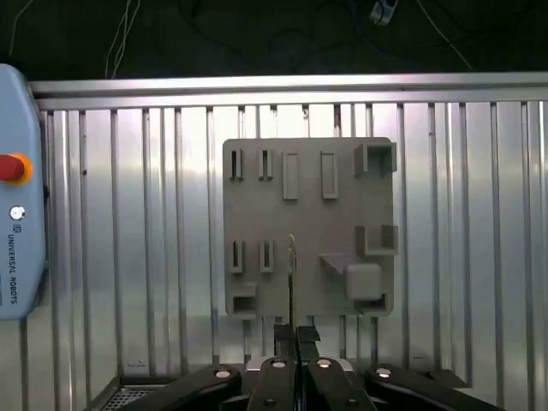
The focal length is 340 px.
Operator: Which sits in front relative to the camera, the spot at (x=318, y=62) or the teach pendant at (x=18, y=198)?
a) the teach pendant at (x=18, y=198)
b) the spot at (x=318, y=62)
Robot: a)
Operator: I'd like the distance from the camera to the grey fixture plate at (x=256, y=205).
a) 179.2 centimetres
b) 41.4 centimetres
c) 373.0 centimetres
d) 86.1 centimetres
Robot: b)
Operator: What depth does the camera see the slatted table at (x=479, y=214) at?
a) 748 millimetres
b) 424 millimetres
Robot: b)
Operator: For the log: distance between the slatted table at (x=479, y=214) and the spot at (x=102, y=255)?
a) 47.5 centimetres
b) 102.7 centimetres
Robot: a)
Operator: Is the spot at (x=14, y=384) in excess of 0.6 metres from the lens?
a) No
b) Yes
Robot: a)
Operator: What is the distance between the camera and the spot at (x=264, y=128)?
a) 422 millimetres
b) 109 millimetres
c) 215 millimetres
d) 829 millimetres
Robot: a)
